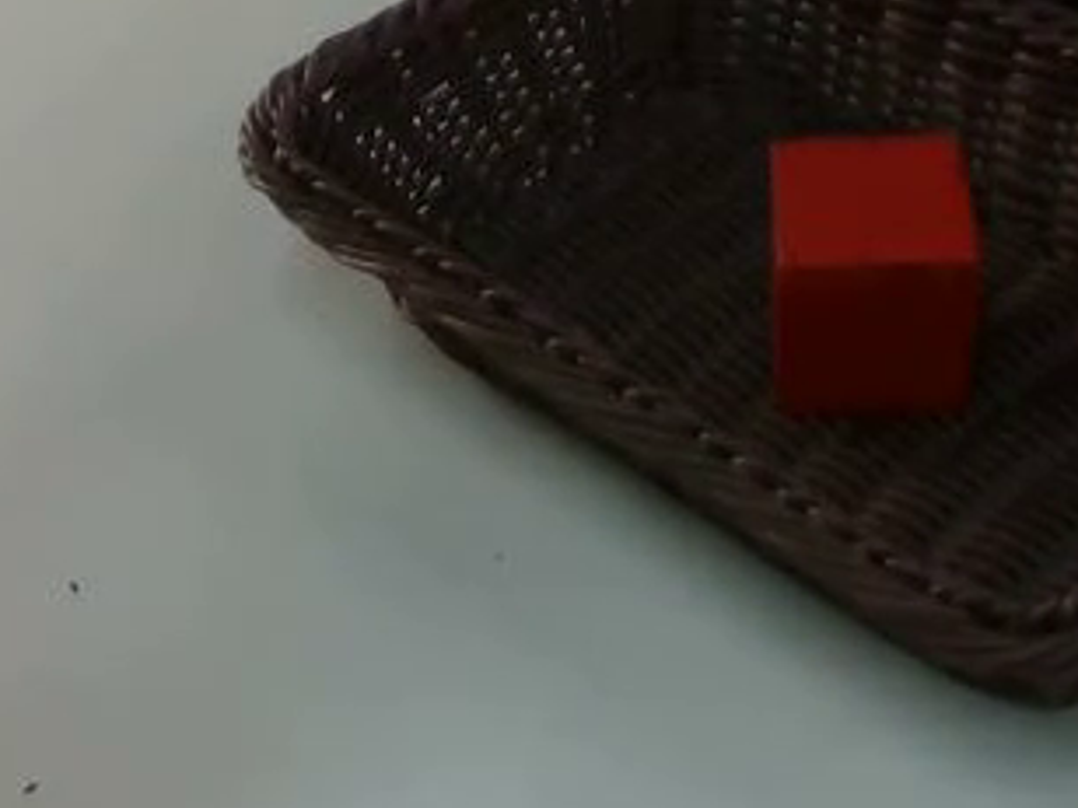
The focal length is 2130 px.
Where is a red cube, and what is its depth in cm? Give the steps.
Position in the image: (880, 264)
Edges: (878, 138), (878, 414)
Apparent size = 414 - 138 = 276 px
Actual size ~ 6.9 cm
Distance = focal length * actual size / apparent size = 2130 * 6.9 / 276 = 53.2 cm
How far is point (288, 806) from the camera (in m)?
0.49
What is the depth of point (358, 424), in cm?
57.8
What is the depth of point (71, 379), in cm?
59.7
